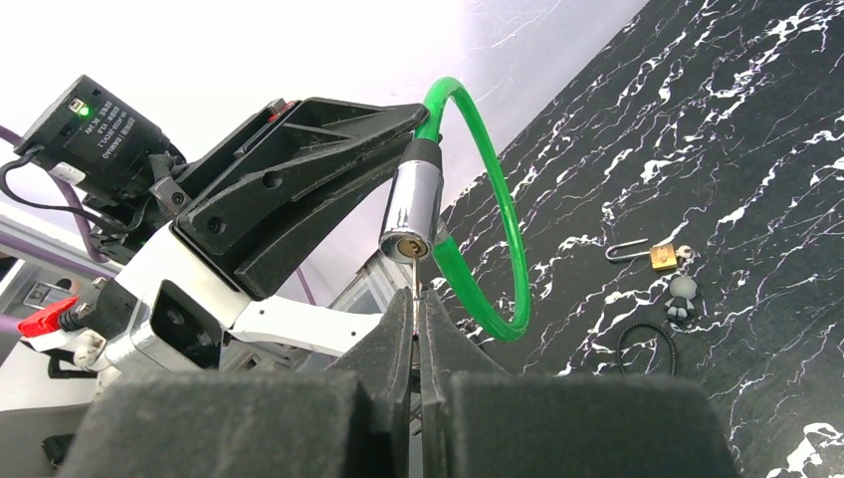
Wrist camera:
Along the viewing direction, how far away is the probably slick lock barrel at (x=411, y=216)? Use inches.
6.3 inches

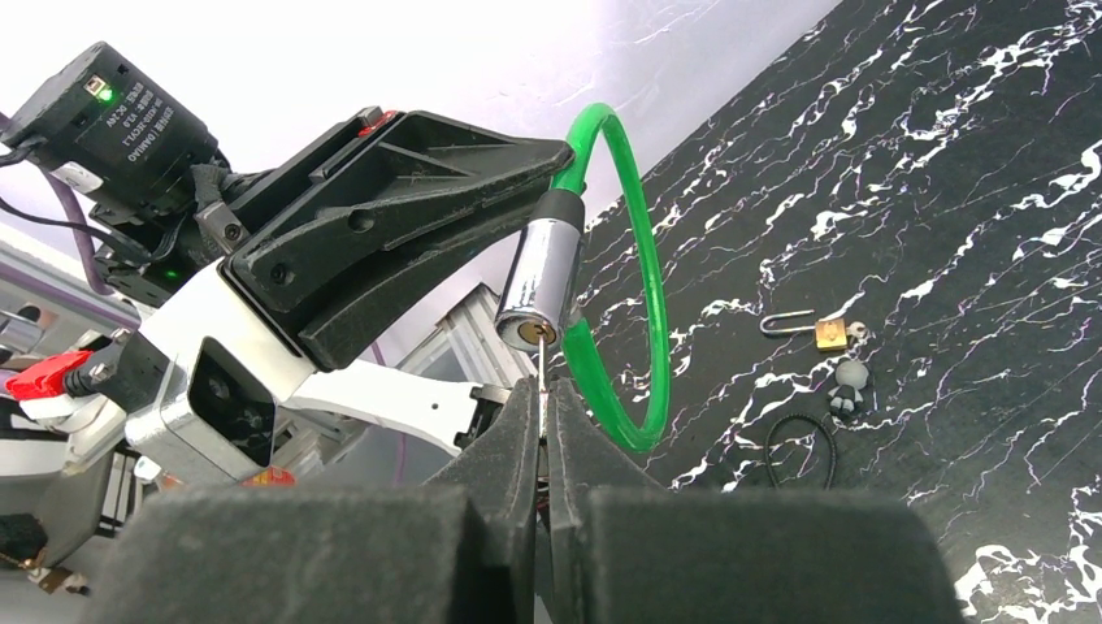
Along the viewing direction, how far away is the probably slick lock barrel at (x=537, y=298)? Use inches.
6.4 inches

